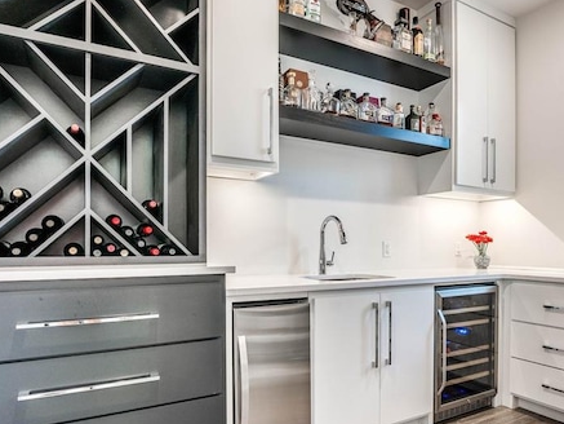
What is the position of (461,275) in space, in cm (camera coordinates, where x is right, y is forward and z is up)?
(110, 245, -39)

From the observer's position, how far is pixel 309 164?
102 inches

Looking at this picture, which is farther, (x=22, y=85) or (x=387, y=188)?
(x=387, y=188)

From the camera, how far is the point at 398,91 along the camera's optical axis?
3.01 m

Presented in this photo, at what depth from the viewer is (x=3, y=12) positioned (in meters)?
1.75

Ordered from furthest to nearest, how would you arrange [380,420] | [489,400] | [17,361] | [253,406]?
[489,400], [380,420], [253,406], [17,361]

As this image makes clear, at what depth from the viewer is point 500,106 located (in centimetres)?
304

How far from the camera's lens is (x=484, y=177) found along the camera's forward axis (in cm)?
292

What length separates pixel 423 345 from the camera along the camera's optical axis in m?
2.27

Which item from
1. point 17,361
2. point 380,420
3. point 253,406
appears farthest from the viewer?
point 380,420

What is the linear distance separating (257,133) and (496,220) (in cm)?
227

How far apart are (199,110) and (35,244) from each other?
892 millimetres

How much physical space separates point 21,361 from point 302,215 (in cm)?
162

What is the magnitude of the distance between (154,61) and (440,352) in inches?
84.6

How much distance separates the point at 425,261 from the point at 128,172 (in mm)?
2204

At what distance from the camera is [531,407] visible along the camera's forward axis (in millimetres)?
2513

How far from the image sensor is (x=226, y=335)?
5.63ft

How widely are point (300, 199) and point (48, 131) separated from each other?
1.38m

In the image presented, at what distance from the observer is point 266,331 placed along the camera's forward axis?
1.80 m

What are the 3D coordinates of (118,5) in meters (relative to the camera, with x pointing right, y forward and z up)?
(-0.75, 1.93, 0.94)

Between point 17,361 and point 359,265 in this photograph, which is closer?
point 17,361

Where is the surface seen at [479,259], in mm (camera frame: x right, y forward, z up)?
(1456, 2931, -349)

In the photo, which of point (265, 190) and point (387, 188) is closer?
point (265, 190)
